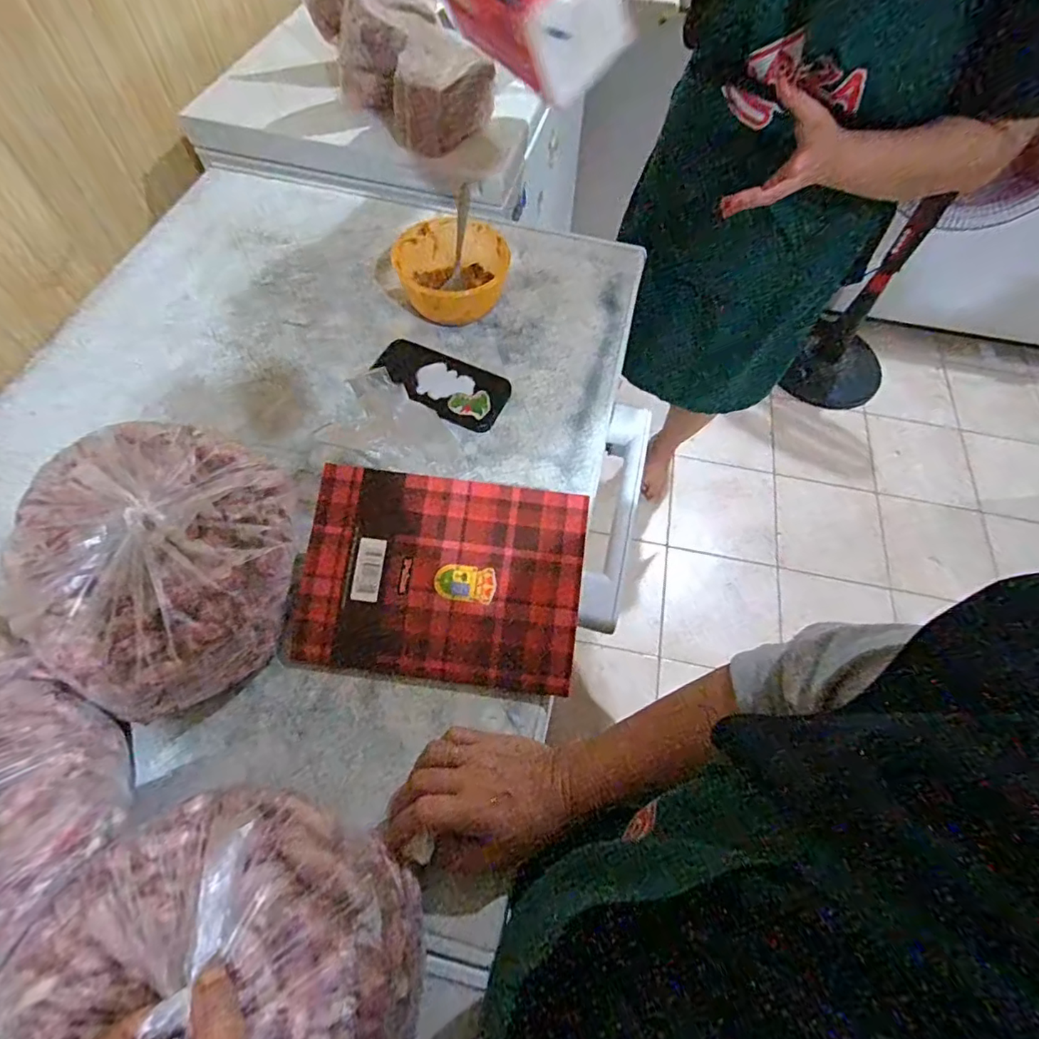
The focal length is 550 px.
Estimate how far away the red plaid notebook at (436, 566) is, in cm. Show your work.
Edge pixels: (302, 559), (580, 600)
True span ≈ 24.9 cm
Span in pixels = √((580 − 302)² + (600 − 559)²) = 281 px
Distance = focal length × true span / span in pixels = 550 × 24.9 / 281 = 48.7 cm
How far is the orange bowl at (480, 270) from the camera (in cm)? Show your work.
Edge pixels: (391, 263), (511, 263)
True span ≈ 14.9 cm
Span in pixels = 511 − 391 = 120 px
Distance = focal length × true span / span in pixels = 550 × 14.9 / 120 = 68.3 cm
